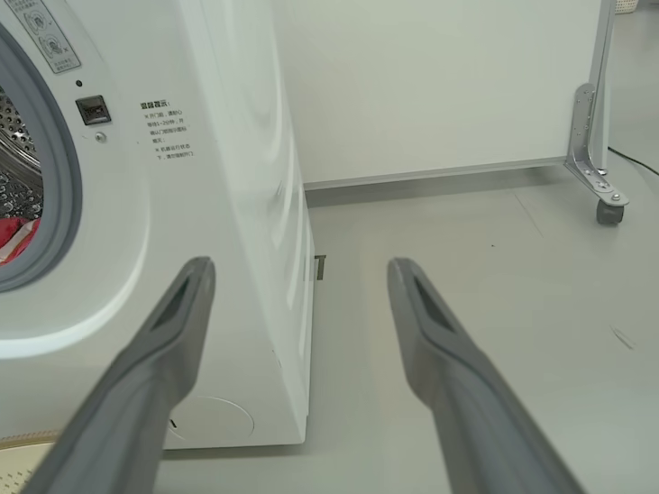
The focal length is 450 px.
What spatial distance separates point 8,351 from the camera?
0.435m

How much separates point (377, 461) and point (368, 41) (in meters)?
0.690

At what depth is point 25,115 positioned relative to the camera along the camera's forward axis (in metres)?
0.300

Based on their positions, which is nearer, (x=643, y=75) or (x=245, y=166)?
(x=245, y=166)

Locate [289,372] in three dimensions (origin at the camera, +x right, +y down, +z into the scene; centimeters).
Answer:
(-4.4, 13.8, 48.7)

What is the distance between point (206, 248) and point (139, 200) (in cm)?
6.7

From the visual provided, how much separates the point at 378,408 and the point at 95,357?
359 millimetres

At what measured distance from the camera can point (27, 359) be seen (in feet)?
1.418

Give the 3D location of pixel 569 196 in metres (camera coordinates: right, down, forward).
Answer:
(0.493, -0.104, 0.953)

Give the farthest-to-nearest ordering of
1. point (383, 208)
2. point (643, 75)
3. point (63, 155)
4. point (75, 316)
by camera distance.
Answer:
1. point (643, 75)
2. point (383, 208)
3. point (75, 316)
4. point (63, 155)

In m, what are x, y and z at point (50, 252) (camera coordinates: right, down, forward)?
(-0.253, 0.006, 0.375)

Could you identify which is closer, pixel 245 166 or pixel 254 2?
pixel 245 166

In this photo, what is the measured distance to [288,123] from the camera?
2.047 feet

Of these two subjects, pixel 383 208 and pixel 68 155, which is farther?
pixel 383 208

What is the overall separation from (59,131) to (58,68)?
0.159 feet

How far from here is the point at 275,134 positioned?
528mm

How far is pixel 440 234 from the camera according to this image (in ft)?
2.956

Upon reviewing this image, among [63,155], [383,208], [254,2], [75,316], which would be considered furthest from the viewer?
[383,208]

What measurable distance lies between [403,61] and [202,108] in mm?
636

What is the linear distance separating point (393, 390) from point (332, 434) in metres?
0.103

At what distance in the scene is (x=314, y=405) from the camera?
0.610m

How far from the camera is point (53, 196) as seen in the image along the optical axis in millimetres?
339

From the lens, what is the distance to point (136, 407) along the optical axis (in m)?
0.065
